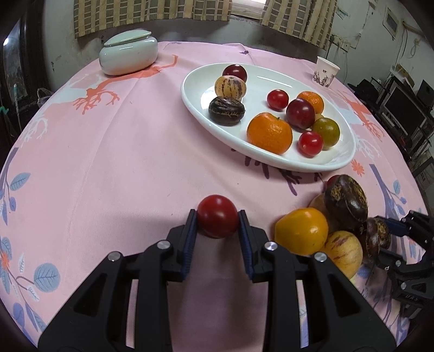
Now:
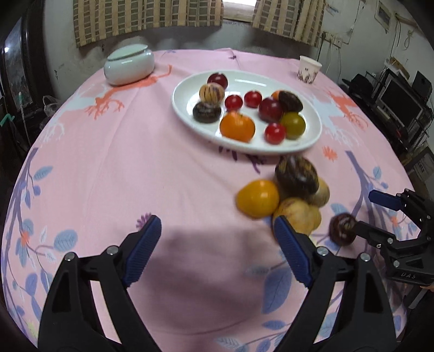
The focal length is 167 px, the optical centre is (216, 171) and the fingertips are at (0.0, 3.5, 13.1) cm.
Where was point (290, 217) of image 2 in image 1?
[343, 258]
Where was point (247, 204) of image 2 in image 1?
[291, 240]
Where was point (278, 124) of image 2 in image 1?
[312, 132]
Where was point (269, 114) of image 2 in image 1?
[300, 119]
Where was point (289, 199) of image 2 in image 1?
[339, 234]
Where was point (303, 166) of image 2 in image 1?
[357, 191]
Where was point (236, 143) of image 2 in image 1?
[269, 154]
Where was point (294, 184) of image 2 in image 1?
[351, 216]
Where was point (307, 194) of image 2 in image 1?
[359, 225]
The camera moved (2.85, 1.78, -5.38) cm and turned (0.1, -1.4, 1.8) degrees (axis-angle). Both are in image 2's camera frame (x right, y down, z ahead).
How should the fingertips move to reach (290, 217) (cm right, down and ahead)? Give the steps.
In image 1: (343, 258)
Lens distortion: too large to triangulate
Estimated depth ≈ 13.1 cm
Right of the camera ≈ 6.3 cm
Down from the camera ≈ 4.0 cm
From the fingertips = (right, down, depth) - fingertips = (6.3, 4.0, 13.1) - (0.0, 3.5, 13.1) = (6.3, 0.5, 0.0) cm
Would closing now pinch that exact spot? no
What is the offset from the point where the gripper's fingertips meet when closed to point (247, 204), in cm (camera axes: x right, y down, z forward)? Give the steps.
In image 1: (291, 240)
Lens distortion: too large to triangulate
Estimated depth ≈ 15.3 cm
Right of the camera = (x - centre x) * depth / focal length = (247 - 216) * 15.3 / 167 = 2.8 cm
Down from the camera = (y - centre y) * depth / focal length = (204 - 171) * 15.3 / 167 = 3.0 cm
From the fingertips = (right, down, depth) - fingertips = (2.8, 3.0, 15.3) - (0.0, 3.5, 13.1) = (2.8, -0.5, 2.2) cm
Would closing now pinch that exact spot? no
